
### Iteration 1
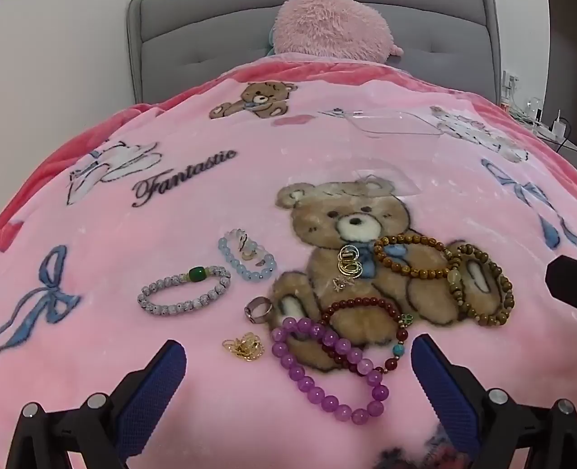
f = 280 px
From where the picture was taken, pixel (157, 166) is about 39.1 cm away.

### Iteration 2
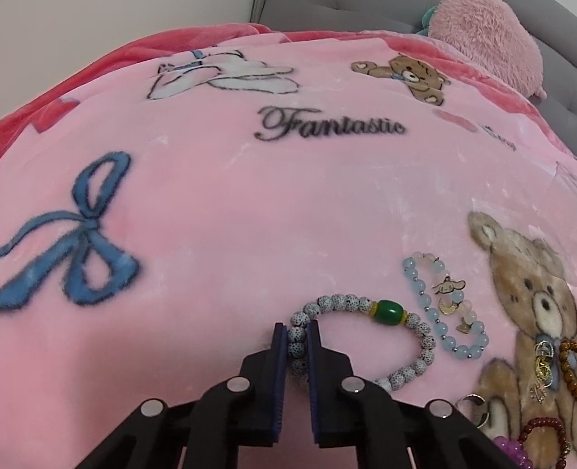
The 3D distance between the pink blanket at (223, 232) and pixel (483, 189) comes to 25.3 cm.
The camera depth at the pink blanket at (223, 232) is 15.6 cm.
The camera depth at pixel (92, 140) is 21.0 cm.

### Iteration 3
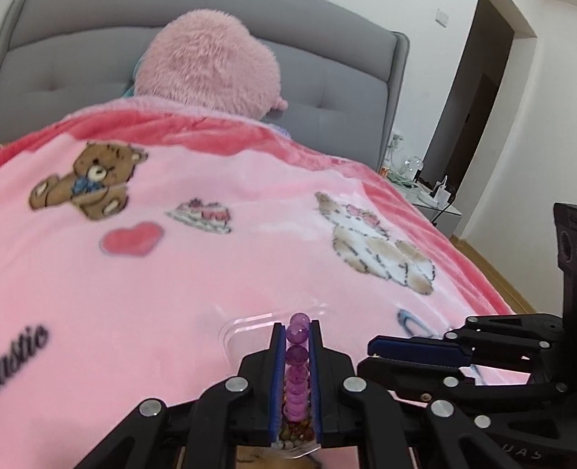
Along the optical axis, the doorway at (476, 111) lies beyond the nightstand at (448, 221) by 201.7 cm.
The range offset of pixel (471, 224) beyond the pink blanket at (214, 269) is 167.6 cm.
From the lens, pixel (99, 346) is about 17.9 cm away.
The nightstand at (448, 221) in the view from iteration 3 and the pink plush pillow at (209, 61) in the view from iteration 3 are 115.6 cm apart.
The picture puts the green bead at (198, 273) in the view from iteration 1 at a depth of 22.0 cm.
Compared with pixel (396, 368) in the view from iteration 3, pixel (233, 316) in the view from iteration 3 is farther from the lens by 13.7 cm.
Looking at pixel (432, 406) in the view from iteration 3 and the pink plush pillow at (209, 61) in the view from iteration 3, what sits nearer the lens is pixel (432, 406) in the view from iteration 3.
